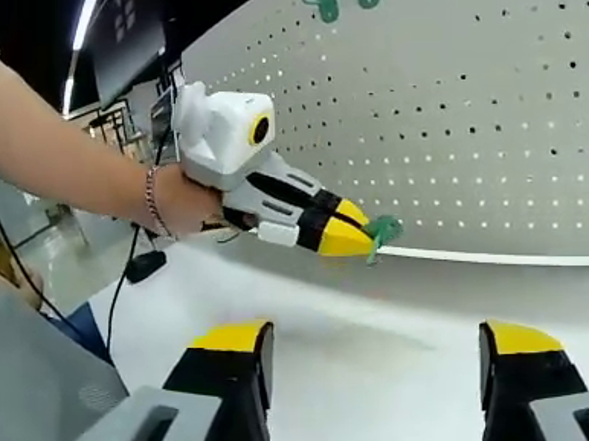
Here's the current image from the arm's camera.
What's the depth of pixel 534,215 in this frame in meters? Reply in plain English.
0.251m from the camera.
Pixel 147,106 vs pixel 133,176: is the first one farther from the camera? Return a boolean.
True
How far is pixel 406,397 away from pixel 247,153 in meters? Reply in plain English.
Approximately 0.228m.
Range to pixel 312,167 in meters? Reply in plain English.
About 0.432m.
How far is pixel 406,397 from where the picture was taken in meters? Reply in plain English.
Somewhere near 0.215m.
